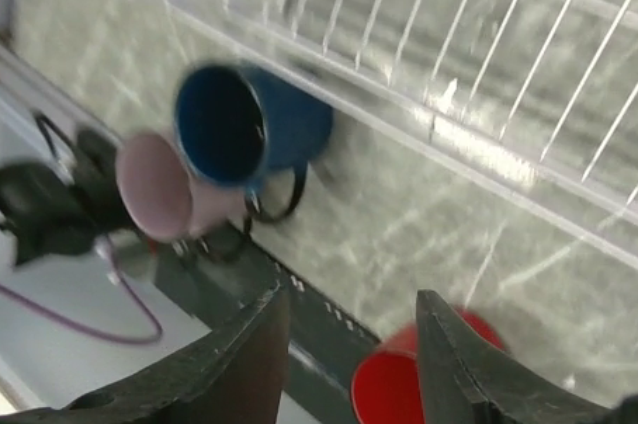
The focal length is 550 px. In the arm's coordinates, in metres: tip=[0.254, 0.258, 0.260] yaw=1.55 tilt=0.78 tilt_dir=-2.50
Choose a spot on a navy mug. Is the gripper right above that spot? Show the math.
Navy mug: at (248, 127)
Spot straight below the gripper: (570, 167)
Offset right in the picture ≈ -0.249 m
Offset up in the picture ≈ 0.017 m
Picture right, in the arm's axes = (cos(yaw), sin(yaw)) = (cos(1.55), sin(1.55)) = (0.021, 1.000)
Picture up, in the arm's axes = (-sin(yaw), cos(yaw)) = (-1.000, 0.021)
Move = offset right × picture right + offset up × picture up = -0.249 × (0.021, 1.000) + 0.017 × (-1.000, 0.021) = (-0.022, -0.249) m
Goal = tip + move = (0.254, 0.258) + (-0.022, -0.249) = (0.232, 0.009) m
Length of the move = √((-0.022)² + (-0.249)²) = 0.250 m
Lined up (within 0.02 m)? 0.250 ≥ 0.02, so no
